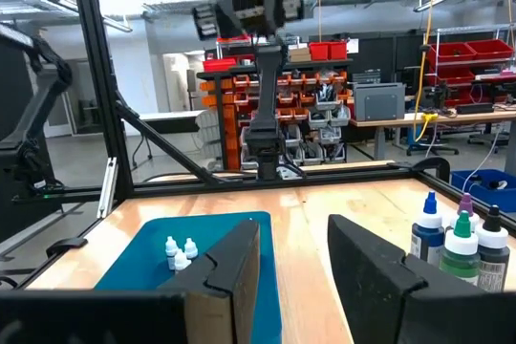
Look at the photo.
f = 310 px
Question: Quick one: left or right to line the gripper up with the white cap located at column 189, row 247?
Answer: Left

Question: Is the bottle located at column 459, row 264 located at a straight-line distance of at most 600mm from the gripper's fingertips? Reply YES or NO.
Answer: YES

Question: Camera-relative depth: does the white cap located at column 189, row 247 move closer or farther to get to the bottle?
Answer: Closer

